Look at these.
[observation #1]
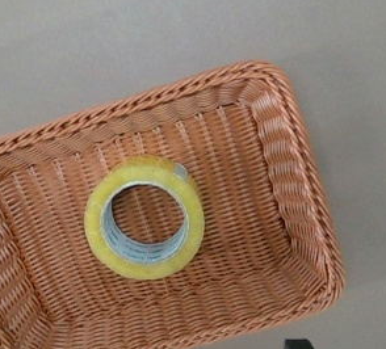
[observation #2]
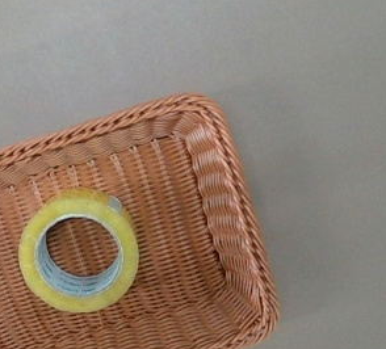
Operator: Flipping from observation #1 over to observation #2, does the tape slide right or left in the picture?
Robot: left
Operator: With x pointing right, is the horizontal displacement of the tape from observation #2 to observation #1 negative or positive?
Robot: positive
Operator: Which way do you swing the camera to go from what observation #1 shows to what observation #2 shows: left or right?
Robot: right
